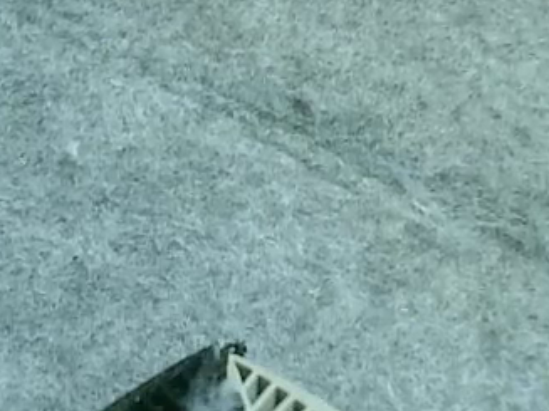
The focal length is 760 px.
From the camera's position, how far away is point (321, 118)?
197mm

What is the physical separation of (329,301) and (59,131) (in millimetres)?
83

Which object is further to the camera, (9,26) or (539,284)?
(9,26)

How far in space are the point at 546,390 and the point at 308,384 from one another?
54mm

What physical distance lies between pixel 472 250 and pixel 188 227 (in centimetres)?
6.9

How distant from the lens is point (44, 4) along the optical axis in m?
0.21

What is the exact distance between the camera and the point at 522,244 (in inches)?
7.23

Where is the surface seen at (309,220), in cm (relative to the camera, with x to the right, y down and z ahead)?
(0.9, 0.4, 18.7)

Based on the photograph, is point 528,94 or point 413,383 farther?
point 528,94

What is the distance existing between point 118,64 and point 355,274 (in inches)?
3.34

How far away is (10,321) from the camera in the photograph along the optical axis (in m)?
0.18

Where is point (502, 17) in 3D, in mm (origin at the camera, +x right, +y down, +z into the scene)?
(60, -49, 206)

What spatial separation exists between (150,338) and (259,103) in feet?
0.22

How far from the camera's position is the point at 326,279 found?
182 mm

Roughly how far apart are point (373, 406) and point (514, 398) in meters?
0.03

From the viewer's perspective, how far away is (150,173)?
0.633 feet

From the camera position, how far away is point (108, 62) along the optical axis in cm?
20.5

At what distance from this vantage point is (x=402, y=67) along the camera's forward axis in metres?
0.20

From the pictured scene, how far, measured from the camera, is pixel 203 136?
19.6 cm

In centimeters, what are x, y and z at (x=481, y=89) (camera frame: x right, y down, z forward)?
(5.2, -2.9, 19.8)

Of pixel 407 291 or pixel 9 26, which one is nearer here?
pixel 407 291
